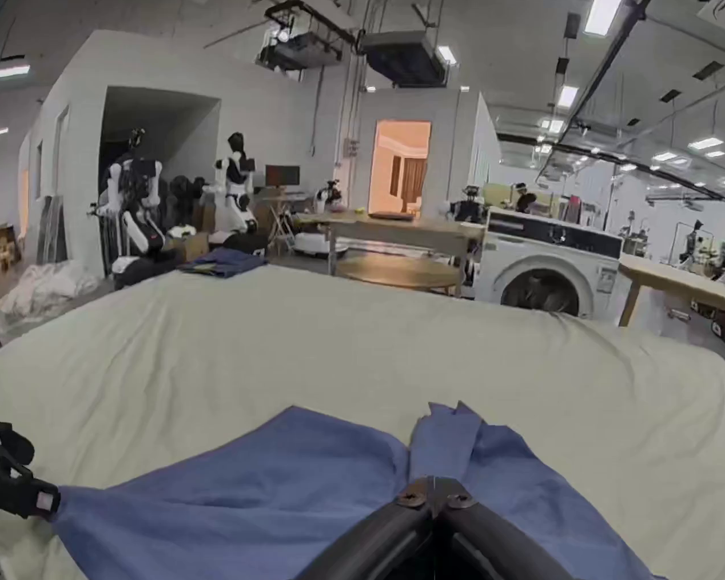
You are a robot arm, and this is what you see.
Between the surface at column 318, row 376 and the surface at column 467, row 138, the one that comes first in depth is the surface at column 318, row 376.
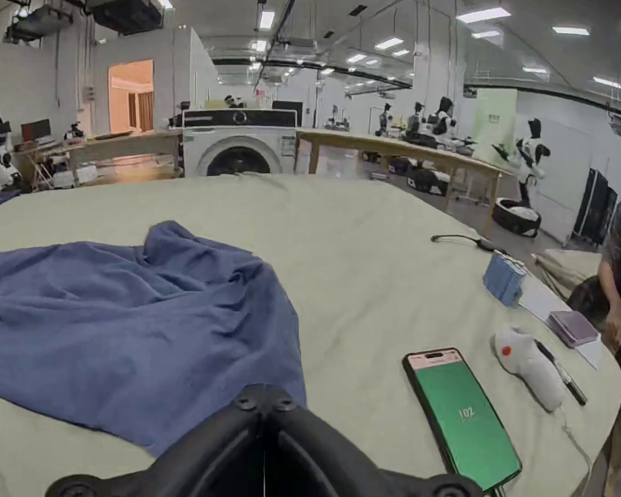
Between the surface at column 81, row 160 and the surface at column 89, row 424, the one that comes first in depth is the surface at column 89, row 424.
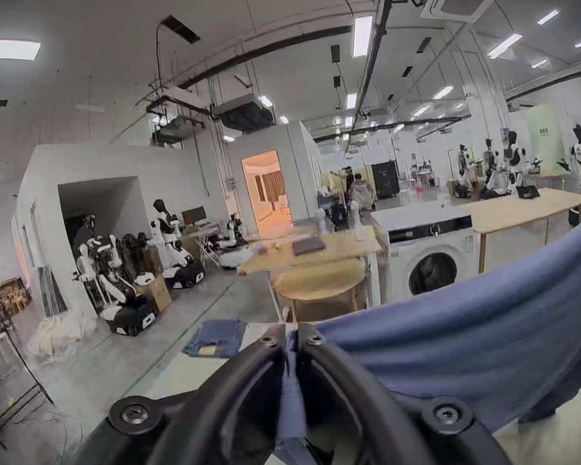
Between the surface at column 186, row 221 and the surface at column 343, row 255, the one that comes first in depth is the surface at column 343, row 255.
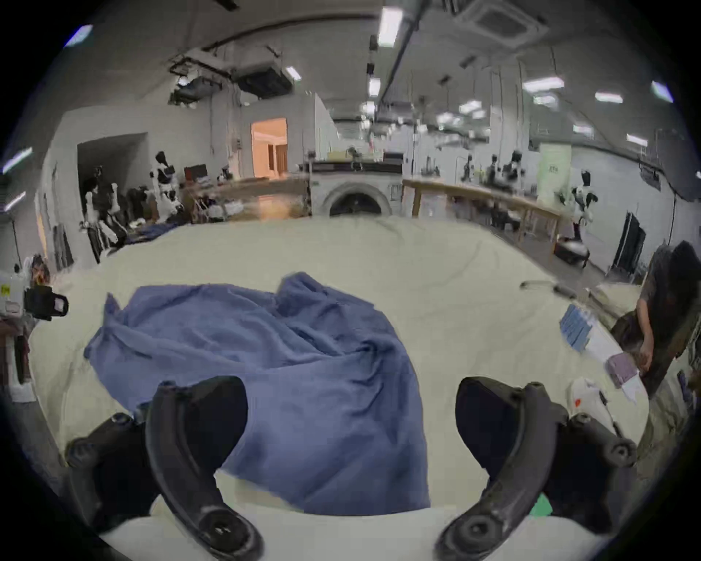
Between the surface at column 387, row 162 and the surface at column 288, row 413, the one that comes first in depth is the surface at column 288, row 413.
